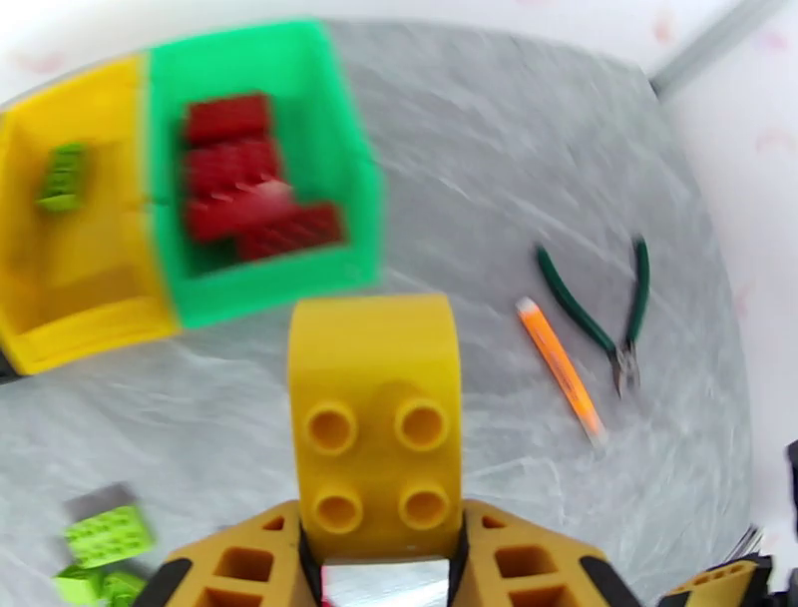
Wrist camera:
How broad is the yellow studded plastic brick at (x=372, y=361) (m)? 0.029 meters
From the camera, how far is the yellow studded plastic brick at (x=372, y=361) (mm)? 70 millimeters
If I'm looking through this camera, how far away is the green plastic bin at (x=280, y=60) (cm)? 24.4 centimeters
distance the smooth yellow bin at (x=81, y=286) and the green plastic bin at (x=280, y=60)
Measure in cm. 20.7 centimeters
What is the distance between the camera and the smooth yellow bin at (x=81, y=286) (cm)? 22.6 centimeters
